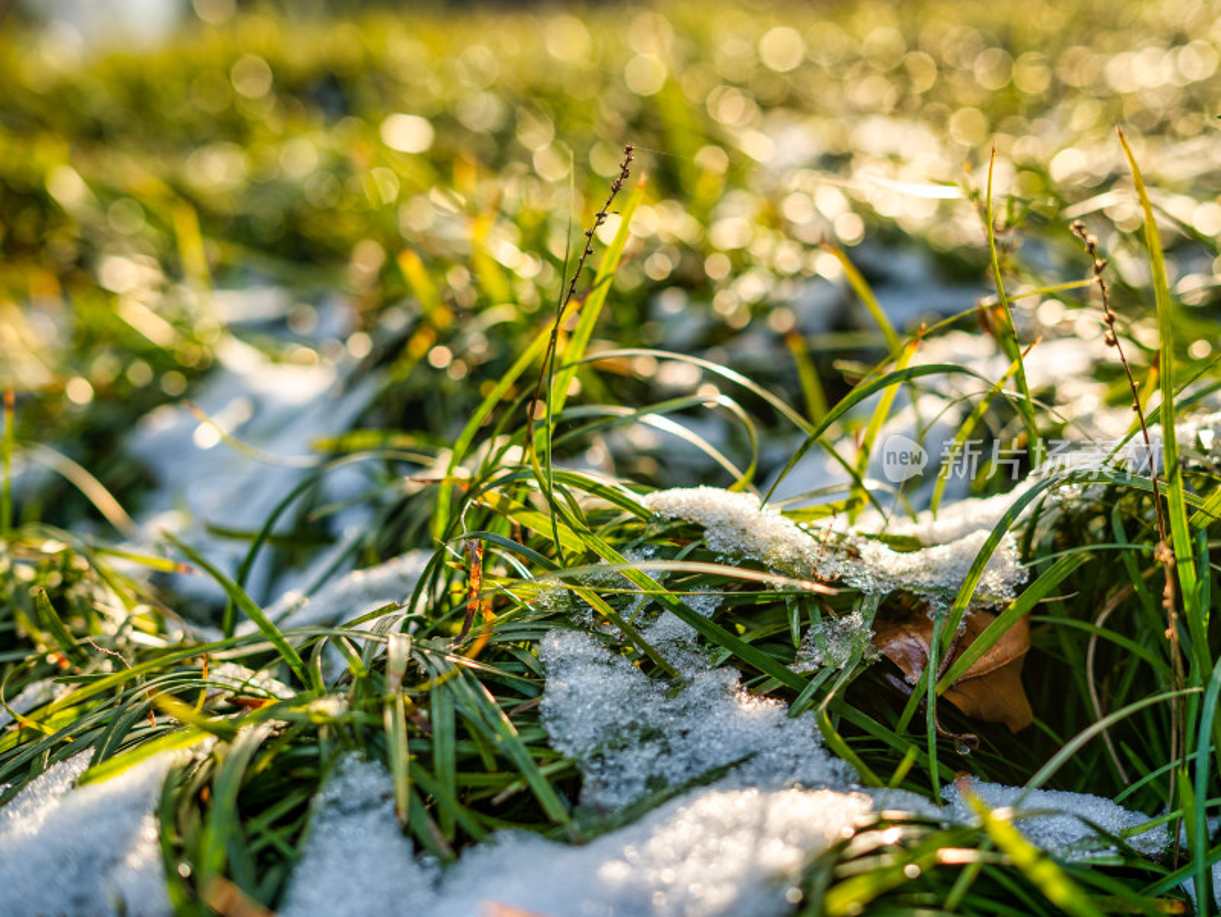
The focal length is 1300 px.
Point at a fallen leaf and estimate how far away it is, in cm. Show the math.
Position in the image: (979, 679)
Edges: (875, 624), (1029, 701)
Size in the image = √((1029 - 875)² + (701 - 624)²) = 172 px
Real size ≈ 5.0 cm
Depth = focal length × real size / size in the image = 1300 × 5.0 / 172 = 37.8 cm
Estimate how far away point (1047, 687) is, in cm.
40.3
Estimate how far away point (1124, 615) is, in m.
0.40
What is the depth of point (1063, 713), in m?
0.40
